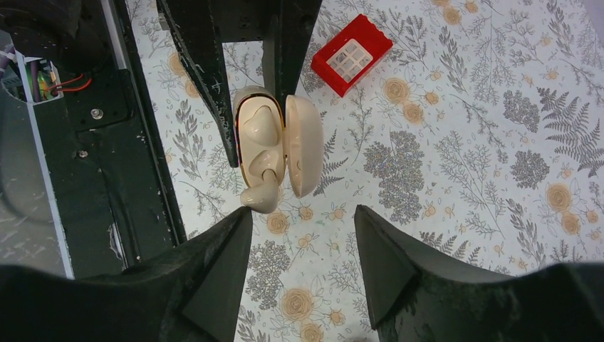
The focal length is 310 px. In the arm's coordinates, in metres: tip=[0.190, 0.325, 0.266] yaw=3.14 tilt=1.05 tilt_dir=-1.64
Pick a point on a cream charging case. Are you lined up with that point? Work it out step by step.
Cream charging case: pixel (280, 144)
Where the gripper would land, going straight down: (285, 222)
Offset right in the picture ≈ -0.011 m
Offset up in the picture ≈ 0.034 m
Picture right, in the arm's axes = (cos(yaw), sin(yaw)) = (cos(3.14), sin(3.14)) = (-1.000, 0.002)
Picture up, in the arm's axes = (-sin(yaw), cos(yaw)) = (-0.002, -1.000)
Move = offset right × picture right + offset up × picture up = -0.011 × (-1.000, 0.002) + 0.034 × (-0.002, -1.000) = (0.011, -0.034) m
New position = tip + move = (0.190, 0.325) + (0.011, -0.034) = (0.201, 0.291) m
Distance to move = √(0.011² + (-0.034)²) = 0.036 m
Lined up (within 0.02 m)? 0.036 ≥ 0.02, so no
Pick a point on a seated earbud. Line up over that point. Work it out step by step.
Seated earbud: pixel (258, 196)
Where the gripper would land, going straight down: (285, 222)
Offset right in the picture ≈ -0.021 m
Offset up in the picture ≈ 0.008 m
Picture right, in the arm's axes = (cos(yaw), sin(yaw)) = (cos(3.14), sin(3.14)) = (-1.000, 0.002)
Picture up, in the arm's axes = (-sin(yaw), cos(yaw)) = (-0.002, -1.000)
Move = offset right × picture right + offset up × picture up = -0.021 × (-1.000, 0.002) + 0.008 × (-0.002, -1.000) = (0.021, -0.008) m
New position = tip + move = (0.190, 0.325) + (0.021, -0.008) = (0.211, 0.317) m
Distance to move = √(0.021² + (-0.008)²) = 0.022 m
Lined up before moving (within 0.02 m)? 0.022 ≥ 0.02, so no
